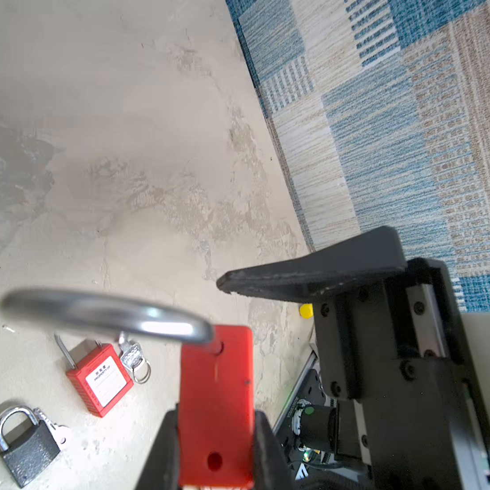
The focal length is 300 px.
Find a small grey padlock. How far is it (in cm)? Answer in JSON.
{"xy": [28, 454], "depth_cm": 22.2}
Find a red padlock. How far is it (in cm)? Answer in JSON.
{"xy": [102, 382], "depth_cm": 26.3}
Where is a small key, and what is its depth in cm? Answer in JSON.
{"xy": [61, 432], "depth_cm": 25.1}
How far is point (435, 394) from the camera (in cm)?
11.7
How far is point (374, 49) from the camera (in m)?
0.528
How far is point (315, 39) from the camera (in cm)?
57.5
